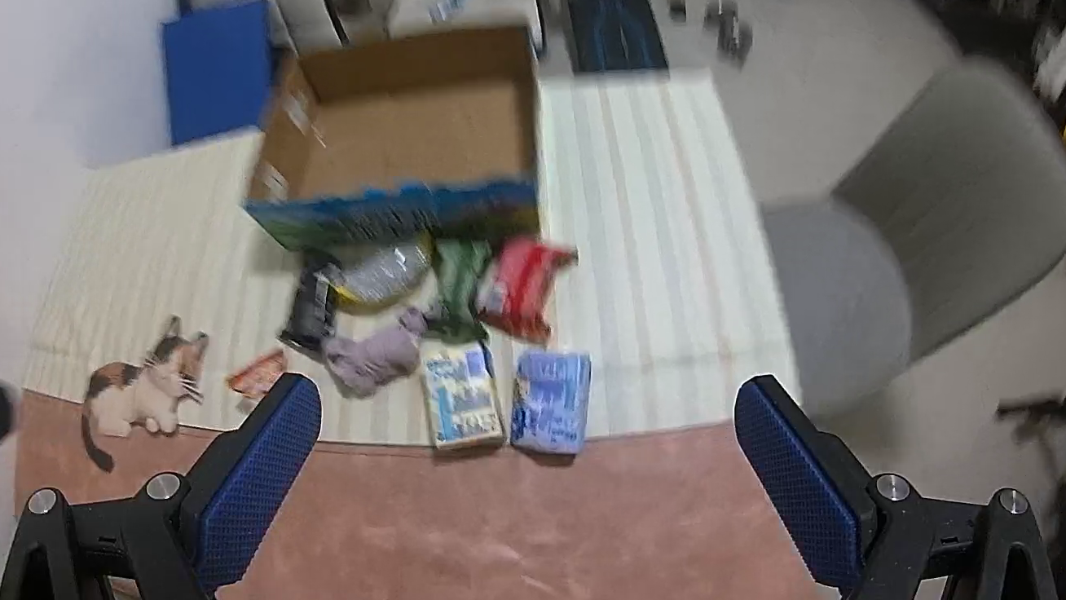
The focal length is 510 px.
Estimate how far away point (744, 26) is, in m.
1.635
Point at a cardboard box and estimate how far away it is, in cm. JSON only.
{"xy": [409, 134], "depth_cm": 69.8}
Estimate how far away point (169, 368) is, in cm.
56.0
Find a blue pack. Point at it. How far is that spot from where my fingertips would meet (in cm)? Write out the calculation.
Where the fingertips would meet: pixel (529, 372), depth ≈ 12.9 cm
Blue pack: pixel (550, 395), depth ≈ 49.4 cm
Forward = object depth - fingertip depth = 49.4 - 12.9 = 36.5 cm
Right of the fingertips ≈ 2.4 cm
Down from the fingertips ≈ 12.8 cm
Distance = √(forward² + right² + down²) = √(36.5² + 2.4² + 12.8²) = 38.8 cm
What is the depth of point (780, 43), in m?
1.756
